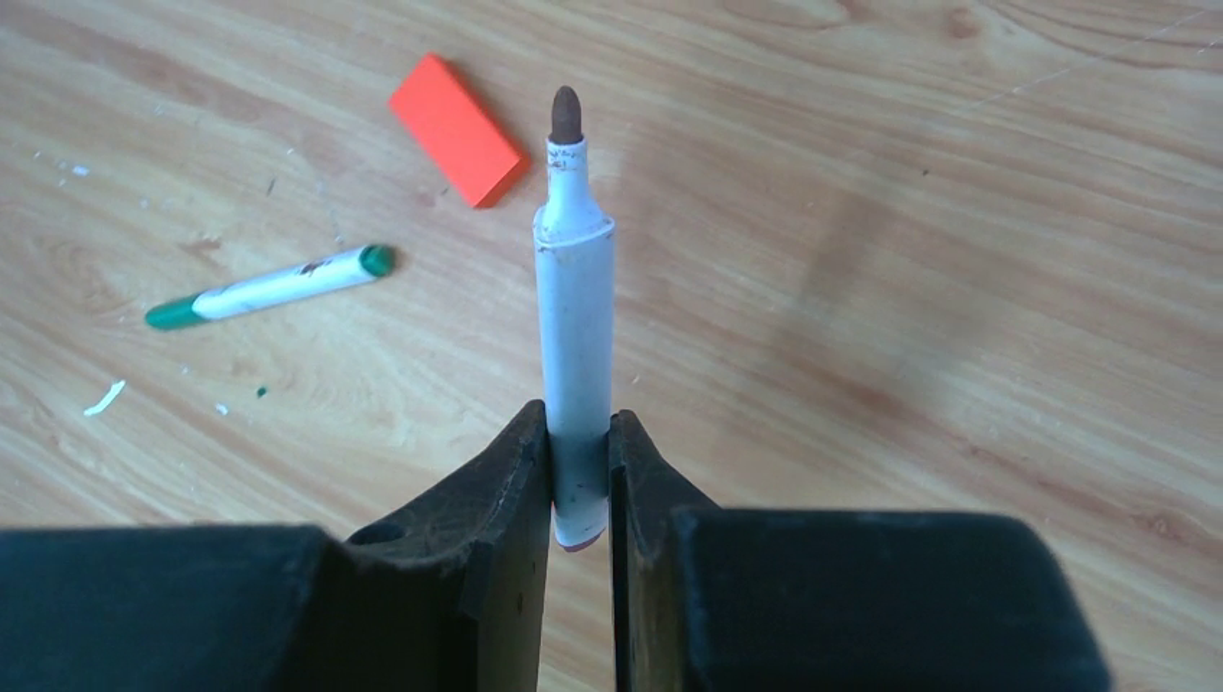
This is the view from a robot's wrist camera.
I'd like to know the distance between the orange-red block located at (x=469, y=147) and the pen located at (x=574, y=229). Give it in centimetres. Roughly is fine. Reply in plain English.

Somewhere around 13 centimeters.

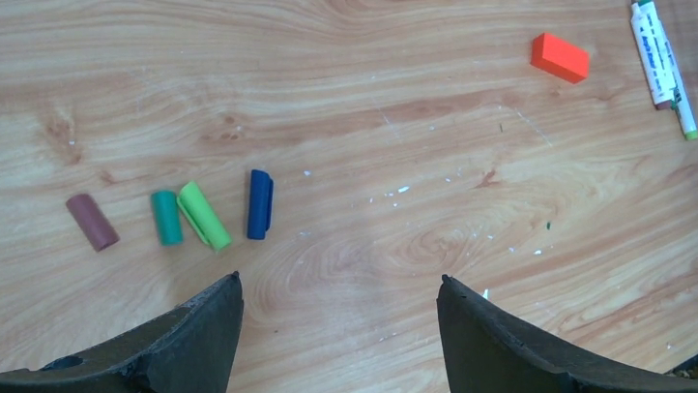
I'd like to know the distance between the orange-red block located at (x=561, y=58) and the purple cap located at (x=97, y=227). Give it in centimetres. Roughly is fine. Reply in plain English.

Somewhere around 37 centimeters.

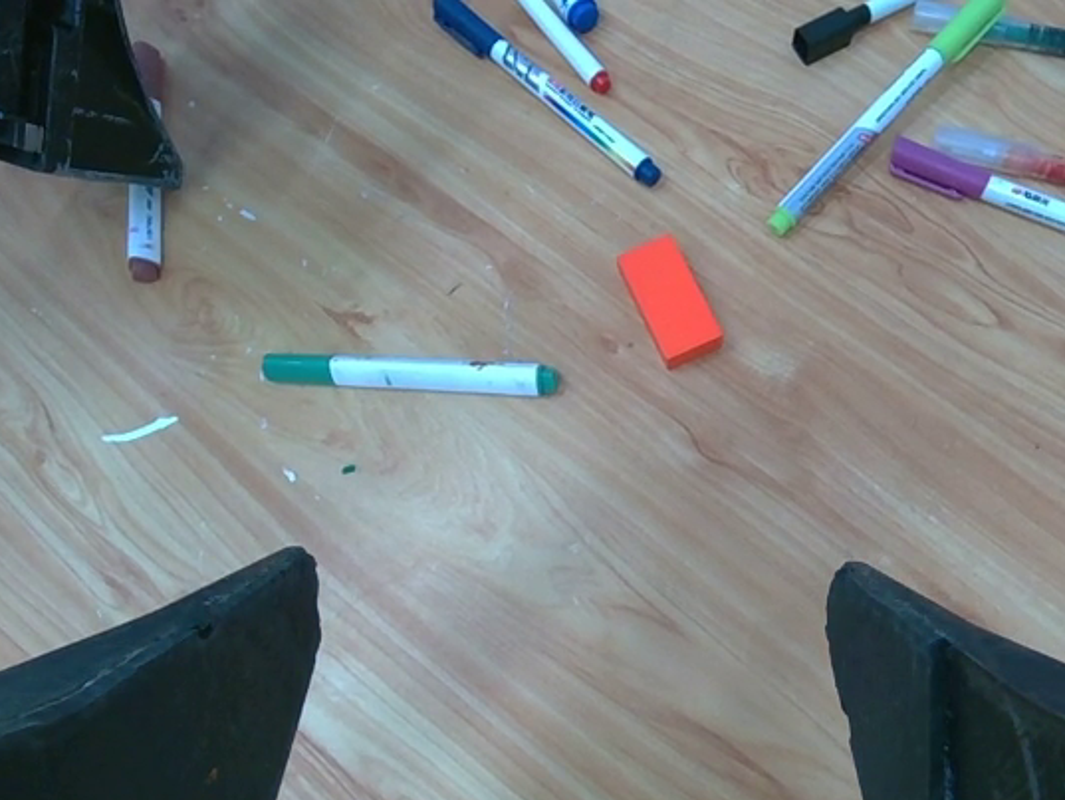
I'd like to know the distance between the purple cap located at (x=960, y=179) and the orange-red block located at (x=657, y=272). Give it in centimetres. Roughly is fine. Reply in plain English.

Somewhere around 13 centimeters.

